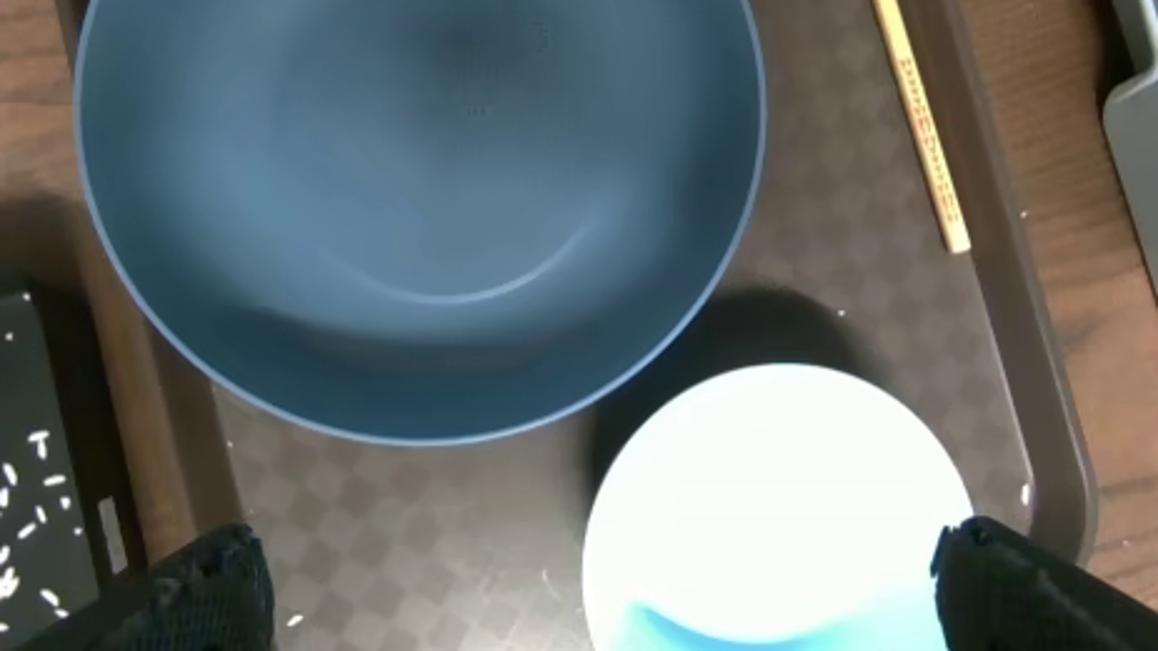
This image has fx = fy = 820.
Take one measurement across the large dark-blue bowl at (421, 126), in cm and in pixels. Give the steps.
Actual size ≈ 19.6 cm
Opposite edges: (78, 133), (764, 133)
Apparent size = 764 − 78 = 686 px
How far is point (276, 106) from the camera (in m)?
0.274
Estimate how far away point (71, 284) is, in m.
0.273
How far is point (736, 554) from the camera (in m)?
0.280
